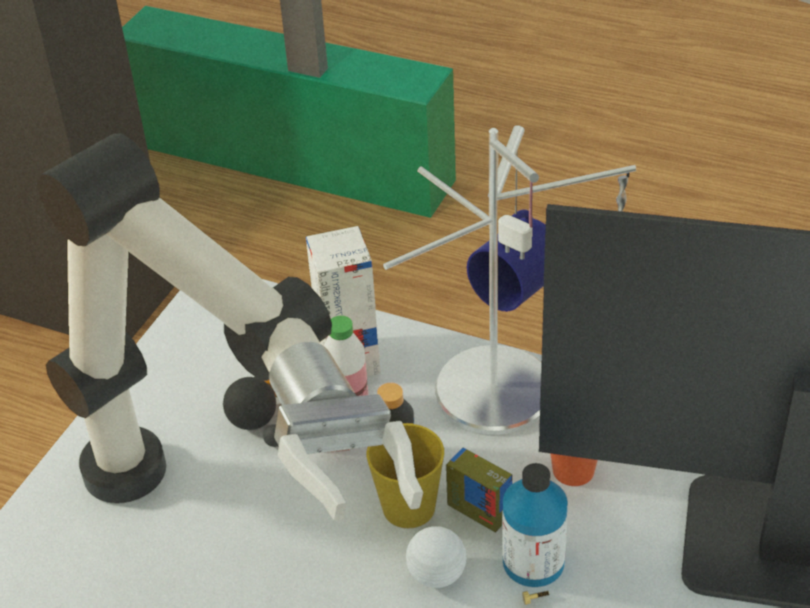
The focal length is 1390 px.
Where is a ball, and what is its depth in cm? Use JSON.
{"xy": [249, 403], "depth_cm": 169.1}
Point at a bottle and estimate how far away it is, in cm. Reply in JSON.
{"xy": [534, 528], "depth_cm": 147.3}
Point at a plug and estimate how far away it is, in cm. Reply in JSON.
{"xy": [515, 234], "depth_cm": 142.3}
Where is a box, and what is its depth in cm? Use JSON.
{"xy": [346, 285], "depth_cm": 168.3}
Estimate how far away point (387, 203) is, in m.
3.555
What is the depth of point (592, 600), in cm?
152.7
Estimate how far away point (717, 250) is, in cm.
130.1
